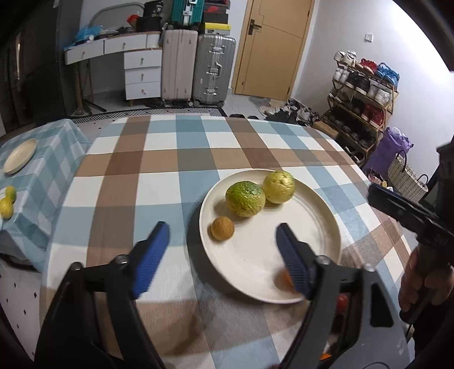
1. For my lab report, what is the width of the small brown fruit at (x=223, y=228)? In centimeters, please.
2.7 cm
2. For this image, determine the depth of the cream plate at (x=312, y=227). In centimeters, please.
23.2 cm
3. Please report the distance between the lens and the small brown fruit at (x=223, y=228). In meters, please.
0.188 m
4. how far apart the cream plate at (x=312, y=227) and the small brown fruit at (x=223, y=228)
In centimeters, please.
14.3 cm
